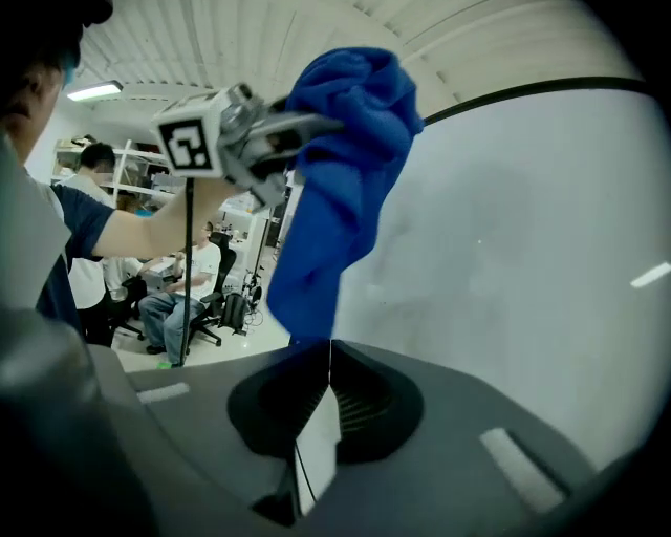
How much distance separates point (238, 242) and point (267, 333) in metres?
1.14

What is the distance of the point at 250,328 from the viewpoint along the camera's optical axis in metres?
1.70

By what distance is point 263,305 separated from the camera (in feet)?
7.41

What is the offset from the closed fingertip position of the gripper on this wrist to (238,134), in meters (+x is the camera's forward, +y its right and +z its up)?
(0.002, -0.082, 0.174)

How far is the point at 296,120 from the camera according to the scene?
113 millimetres

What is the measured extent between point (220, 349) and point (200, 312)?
1.632 feet

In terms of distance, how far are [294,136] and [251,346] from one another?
1.88m

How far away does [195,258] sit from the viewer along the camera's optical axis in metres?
1.14

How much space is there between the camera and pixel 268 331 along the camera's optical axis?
1797 mm

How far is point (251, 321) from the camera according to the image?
182.1 cm

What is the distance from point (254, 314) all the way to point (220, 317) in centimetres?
48.5

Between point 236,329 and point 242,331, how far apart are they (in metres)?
0.08

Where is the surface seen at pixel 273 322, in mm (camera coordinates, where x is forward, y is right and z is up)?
(1999, -832, -797)

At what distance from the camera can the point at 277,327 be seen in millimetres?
1928

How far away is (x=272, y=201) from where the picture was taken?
211 mm

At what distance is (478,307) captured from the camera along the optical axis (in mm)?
110

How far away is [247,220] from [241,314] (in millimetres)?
1147

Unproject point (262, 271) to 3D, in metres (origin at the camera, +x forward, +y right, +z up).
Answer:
(3.460, -1.655, -0.162)

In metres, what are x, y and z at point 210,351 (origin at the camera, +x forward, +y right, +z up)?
(1.158, -1.181, -0.838)
